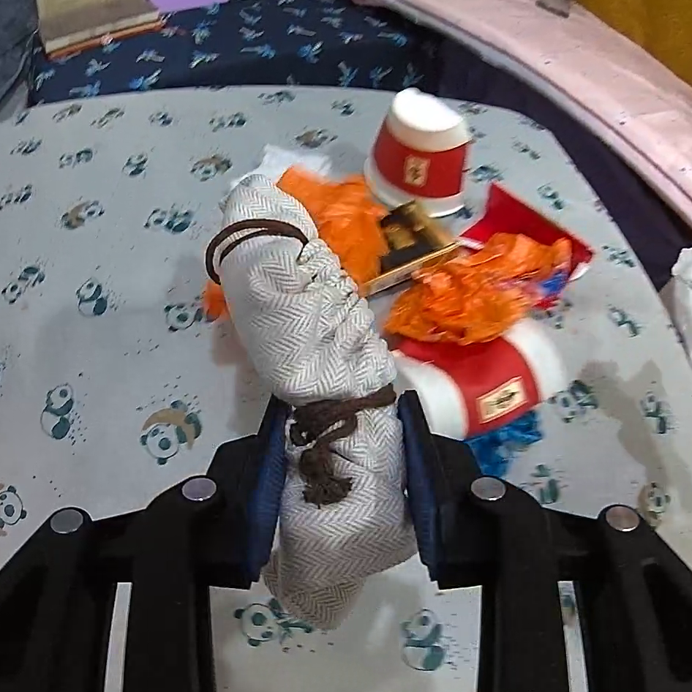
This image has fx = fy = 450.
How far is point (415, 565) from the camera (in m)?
0.19
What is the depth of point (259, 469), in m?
0.08
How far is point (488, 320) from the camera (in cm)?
22.7
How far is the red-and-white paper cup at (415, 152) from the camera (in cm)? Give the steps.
Physical size ≈ 6.9 cm
Endpoints: (376, 136), (463, 172)
Size in pixels = √((463 - 376)² + (172 - 136)²) = 94 px
Depth = focal length · physical size / size in pixels = 450 · 6.9 / 94 = 33.0 cm
